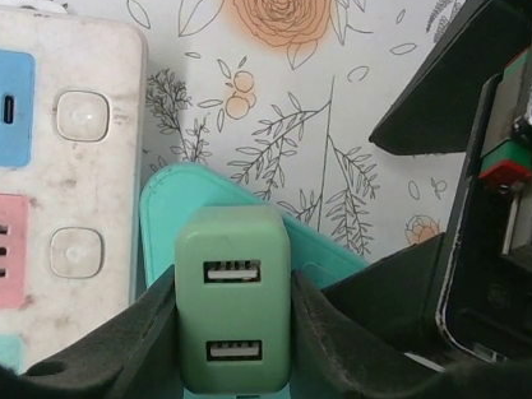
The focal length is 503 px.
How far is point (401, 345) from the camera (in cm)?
9.1
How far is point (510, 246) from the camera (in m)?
0.08
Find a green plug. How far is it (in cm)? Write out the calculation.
Position in the image: (231, 313)
Endpoints: (176, 300), (290, 300)
Span in the image = 290 - 176 = 114 px
Physical span: about 2.6 cm
Depth = focal length * physical span / span in the image = 503 * 2.6 / 114 = 11.5 cm
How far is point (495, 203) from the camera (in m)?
0.09
